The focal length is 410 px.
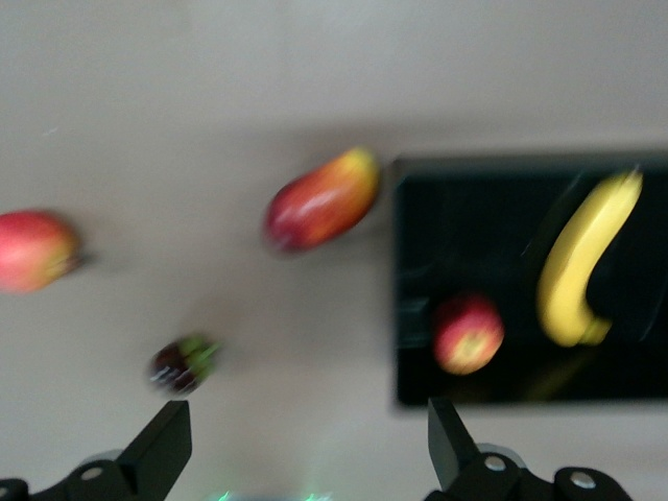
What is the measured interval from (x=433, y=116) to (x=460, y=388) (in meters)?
0.271

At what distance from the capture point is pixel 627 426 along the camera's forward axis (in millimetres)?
538

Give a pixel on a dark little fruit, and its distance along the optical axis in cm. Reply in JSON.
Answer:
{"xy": [183, 361], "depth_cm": 44.2}

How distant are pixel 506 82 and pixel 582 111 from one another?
0.077m

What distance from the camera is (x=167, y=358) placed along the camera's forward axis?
1.447ft

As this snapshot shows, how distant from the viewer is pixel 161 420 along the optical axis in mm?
132

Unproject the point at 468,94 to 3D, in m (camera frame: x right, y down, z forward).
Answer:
(0.117, -0.144, 0.361)

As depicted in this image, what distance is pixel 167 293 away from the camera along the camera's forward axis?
45.8 cm

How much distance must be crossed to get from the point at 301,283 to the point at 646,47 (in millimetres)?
382

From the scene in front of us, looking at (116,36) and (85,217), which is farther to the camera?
(85,217)

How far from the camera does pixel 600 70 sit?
350mm

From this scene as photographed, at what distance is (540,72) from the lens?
1.155 ft

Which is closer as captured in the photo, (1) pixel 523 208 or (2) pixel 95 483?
(2) pixel 95 483

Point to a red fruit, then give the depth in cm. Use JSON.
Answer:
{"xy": [38, 248], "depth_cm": 37.8}

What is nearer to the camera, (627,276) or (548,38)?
(548,38)

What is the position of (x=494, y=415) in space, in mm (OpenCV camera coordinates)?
(209, 214, 535)

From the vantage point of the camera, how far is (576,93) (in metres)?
0.359

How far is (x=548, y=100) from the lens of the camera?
0.362 meters

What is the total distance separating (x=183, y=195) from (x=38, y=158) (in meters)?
0.143
